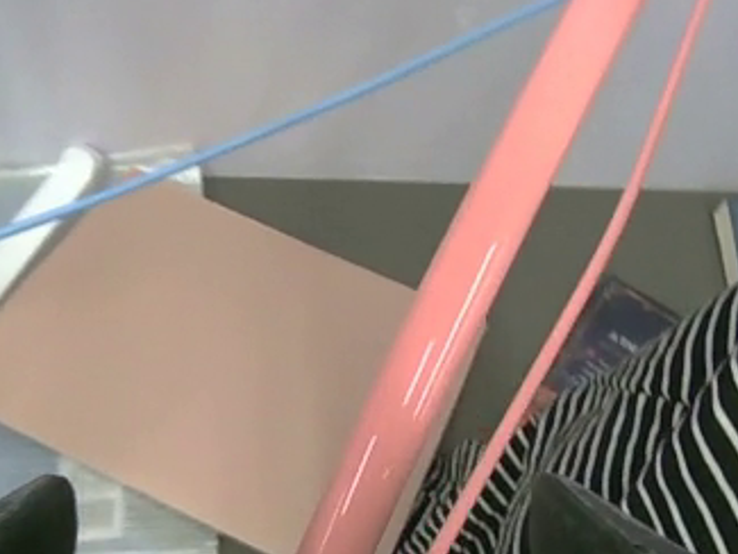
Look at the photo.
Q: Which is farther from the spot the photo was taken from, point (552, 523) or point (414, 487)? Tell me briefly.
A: Between point (414, 487) and point (552, 523), the one that lies farther from the camera is point (414, 487).
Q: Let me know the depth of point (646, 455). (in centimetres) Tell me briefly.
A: The camera sees point (646, 455) at a depth of 30.6 cm.
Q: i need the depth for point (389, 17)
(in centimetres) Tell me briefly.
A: From the lens, point (389, 17) is about 60.9 cm away.
